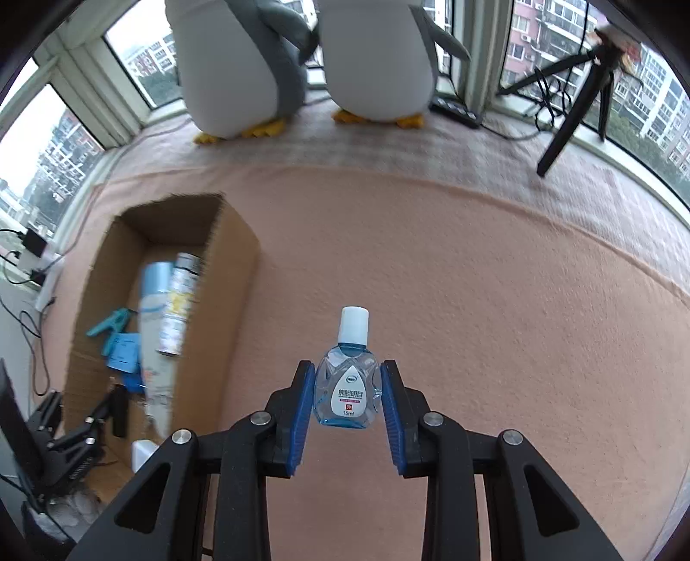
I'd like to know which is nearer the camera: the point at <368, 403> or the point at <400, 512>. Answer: point at <368, 403>
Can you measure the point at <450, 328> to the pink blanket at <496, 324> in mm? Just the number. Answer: 36
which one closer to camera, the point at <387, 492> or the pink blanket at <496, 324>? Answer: point at <387, 492>
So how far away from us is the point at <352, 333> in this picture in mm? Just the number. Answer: 120
